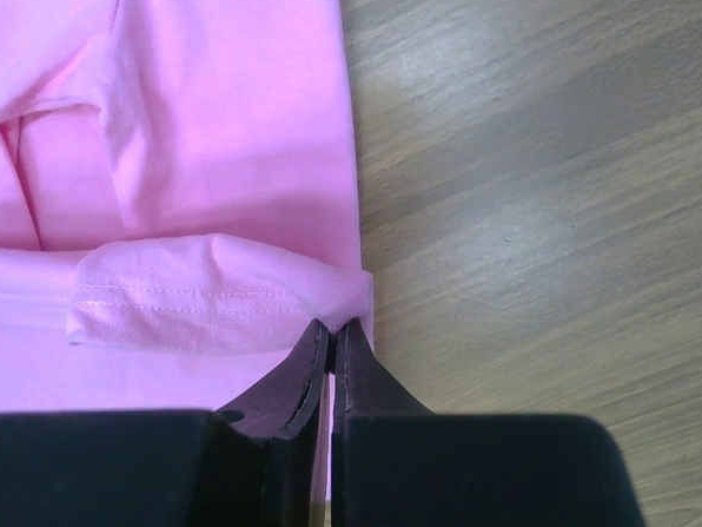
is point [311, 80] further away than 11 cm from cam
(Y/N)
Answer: Y
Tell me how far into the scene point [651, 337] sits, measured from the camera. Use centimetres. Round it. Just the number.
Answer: 21
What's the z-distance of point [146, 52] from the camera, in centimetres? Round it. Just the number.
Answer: 17
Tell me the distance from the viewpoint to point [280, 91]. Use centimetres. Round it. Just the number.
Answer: 18
